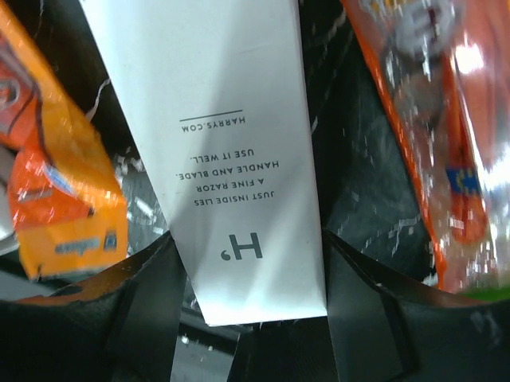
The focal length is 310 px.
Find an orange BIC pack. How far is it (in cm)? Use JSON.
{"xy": [64, 194], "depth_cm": 14.2}
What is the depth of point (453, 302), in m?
0.063
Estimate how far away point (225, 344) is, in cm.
24.4
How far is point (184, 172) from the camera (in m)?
0.106
